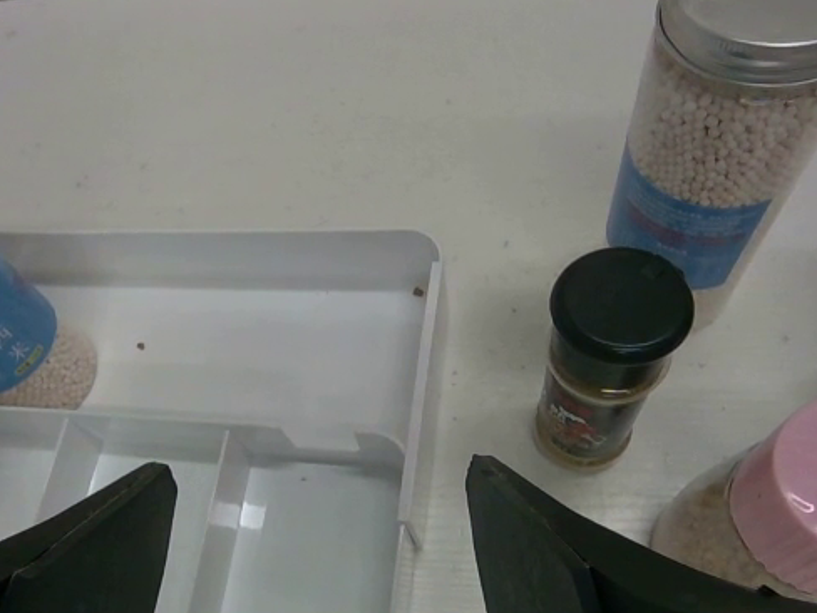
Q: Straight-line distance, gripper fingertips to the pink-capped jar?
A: Something like 118 mm.
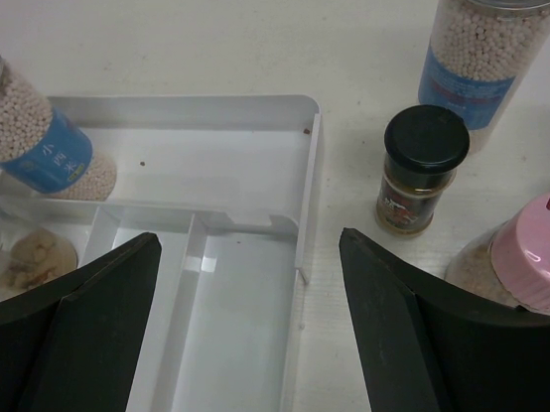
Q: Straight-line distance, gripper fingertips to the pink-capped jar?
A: Something like 117 mm.
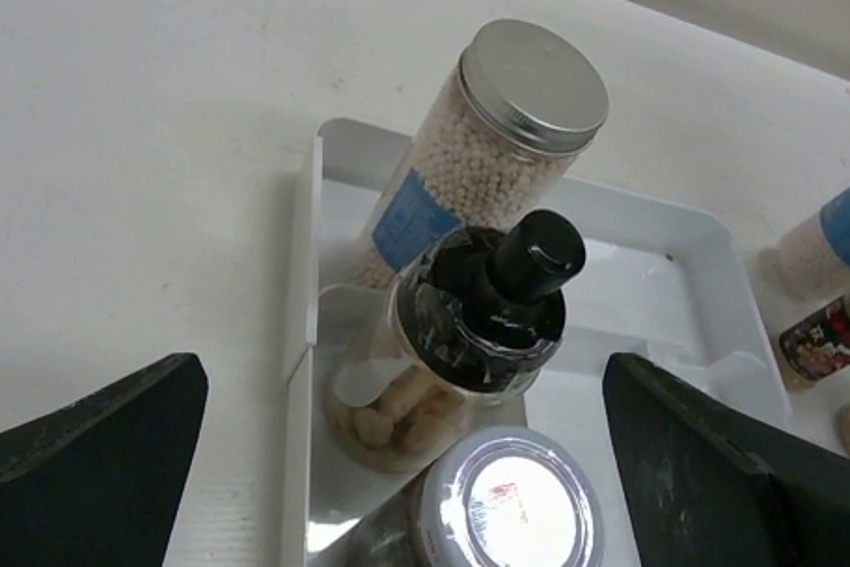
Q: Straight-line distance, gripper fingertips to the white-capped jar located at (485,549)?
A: Something like 94 mm.
